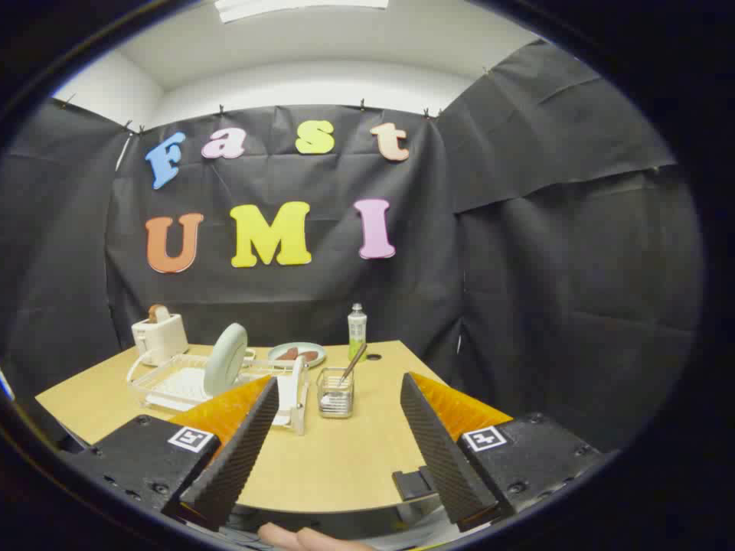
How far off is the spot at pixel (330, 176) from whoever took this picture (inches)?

The depth is 41.2 in.

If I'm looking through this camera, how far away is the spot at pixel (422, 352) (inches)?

44.5 in, roughly.

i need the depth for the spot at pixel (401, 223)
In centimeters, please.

Estimated at 111.9 cm.

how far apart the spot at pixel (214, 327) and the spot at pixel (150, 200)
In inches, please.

I get 31.3 in.

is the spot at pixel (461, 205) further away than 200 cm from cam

nope

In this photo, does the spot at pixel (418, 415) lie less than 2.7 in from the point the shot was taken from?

nope

